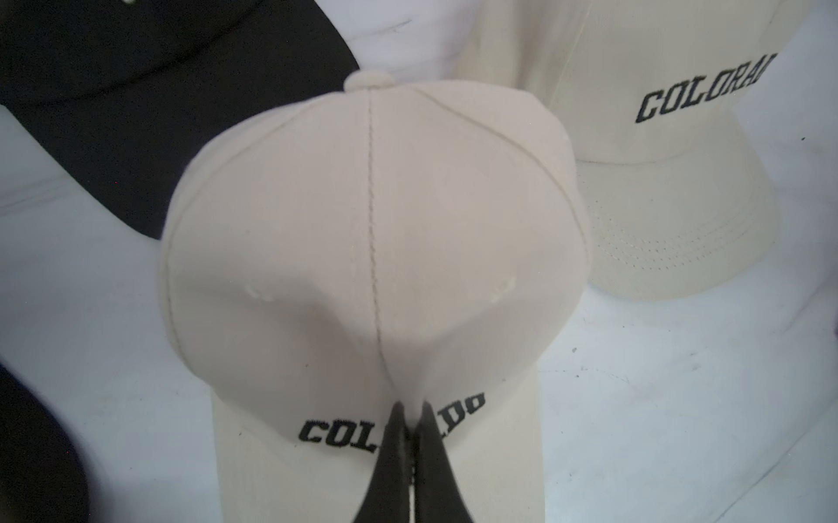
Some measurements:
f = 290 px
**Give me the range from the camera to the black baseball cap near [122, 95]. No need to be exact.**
146 mm.

